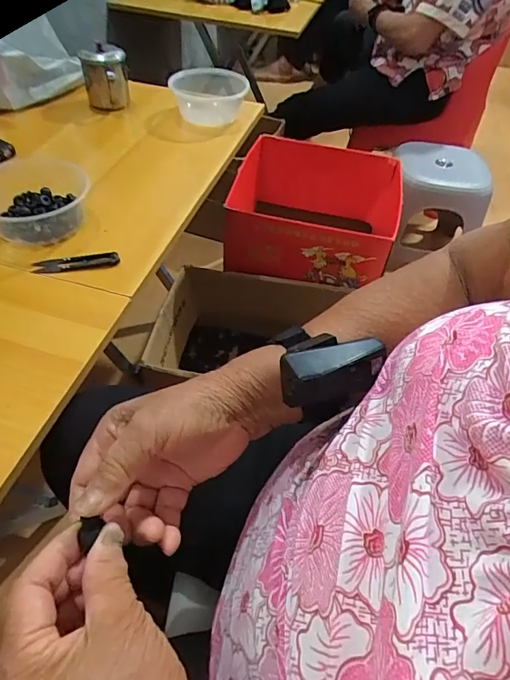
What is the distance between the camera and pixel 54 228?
22.23 inches

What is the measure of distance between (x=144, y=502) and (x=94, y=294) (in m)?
0.290

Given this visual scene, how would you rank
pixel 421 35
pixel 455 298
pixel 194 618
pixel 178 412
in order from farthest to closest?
1. pixel 421 35
2. pixel 194 618
3. pixel 455 298
4. pixel 178 412

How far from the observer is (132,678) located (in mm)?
195

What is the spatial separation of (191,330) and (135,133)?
1.500ft

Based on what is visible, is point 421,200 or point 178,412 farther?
point 421,200

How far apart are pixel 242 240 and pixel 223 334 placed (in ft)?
0.899

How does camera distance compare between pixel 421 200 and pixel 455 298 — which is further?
pixel 421 200

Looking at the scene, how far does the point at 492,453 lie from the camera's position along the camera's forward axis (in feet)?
0.524

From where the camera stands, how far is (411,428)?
201 mm

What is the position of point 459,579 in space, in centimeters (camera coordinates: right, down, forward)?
(7.4, 8.6, 15.9)

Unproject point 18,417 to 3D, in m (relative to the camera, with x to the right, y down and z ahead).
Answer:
(-0.220, 0.072, 0.409)

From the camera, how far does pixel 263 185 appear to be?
1.134 meters

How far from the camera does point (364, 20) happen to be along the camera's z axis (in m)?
1.271

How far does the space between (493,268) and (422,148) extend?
44.92 inches

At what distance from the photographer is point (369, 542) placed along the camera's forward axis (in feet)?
0.657

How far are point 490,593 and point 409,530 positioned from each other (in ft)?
0.100

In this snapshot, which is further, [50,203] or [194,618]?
[50,203]

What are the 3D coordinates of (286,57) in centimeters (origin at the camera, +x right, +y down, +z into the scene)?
(15.1, -134.0, 209.4)

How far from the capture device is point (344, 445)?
0.815 ft

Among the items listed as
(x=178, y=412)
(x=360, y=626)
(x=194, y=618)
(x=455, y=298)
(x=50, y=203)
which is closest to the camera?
(x=360, y=626)

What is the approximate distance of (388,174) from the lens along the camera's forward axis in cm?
111.7

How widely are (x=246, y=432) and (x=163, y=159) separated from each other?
0.607 m
